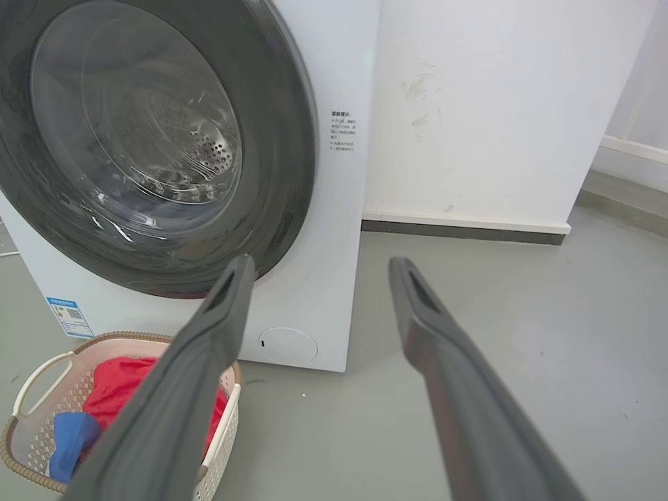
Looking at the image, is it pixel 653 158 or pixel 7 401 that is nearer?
pixel 7 401

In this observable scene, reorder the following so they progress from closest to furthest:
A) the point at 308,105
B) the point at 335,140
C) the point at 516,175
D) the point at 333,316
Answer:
the point at 308,105, the point at 335,140, the point at 333,316, the point at 516,175

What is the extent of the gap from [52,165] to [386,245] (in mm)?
871

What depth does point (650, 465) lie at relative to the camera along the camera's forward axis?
0.586 m

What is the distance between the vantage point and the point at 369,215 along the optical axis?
112.0 cm

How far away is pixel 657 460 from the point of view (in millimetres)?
593

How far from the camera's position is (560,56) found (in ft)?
2.809

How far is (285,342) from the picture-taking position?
2.096 feet

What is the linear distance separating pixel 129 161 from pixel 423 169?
79.5 cm

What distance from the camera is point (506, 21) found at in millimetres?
825

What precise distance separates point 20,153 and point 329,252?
459 mm

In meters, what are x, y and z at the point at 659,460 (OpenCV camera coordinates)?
(0.566, 0.367, 0.593)

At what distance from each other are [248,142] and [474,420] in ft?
1.285

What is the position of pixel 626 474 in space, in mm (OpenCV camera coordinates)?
(491, 376, 575)

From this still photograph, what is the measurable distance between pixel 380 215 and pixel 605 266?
2.269ft

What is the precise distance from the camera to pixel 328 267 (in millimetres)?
527

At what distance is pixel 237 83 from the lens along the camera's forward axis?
1.182ft

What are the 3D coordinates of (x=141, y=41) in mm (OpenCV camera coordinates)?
(-229, -249, 385)

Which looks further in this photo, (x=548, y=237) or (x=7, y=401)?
(x=548, y=237)

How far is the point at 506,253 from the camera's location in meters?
1.098

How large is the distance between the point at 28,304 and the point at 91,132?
24.76 inches

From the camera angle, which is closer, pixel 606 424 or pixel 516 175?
pixel 606 424

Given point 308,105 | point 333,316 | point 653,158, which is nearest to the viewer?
point 308,105
